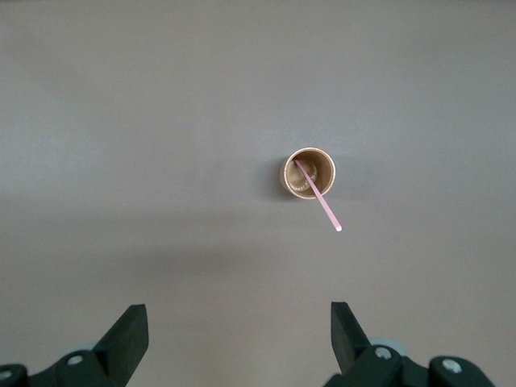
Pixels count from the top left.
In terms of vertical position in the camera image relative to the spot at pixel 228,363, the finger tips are further up.
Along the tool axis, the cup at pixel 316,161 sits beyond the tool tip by 41 cm.
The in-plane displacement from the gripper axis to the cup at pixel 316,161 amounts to 12 cm right and 7 cm up.
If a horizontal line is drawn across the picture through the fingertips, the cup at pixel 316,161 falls above it.
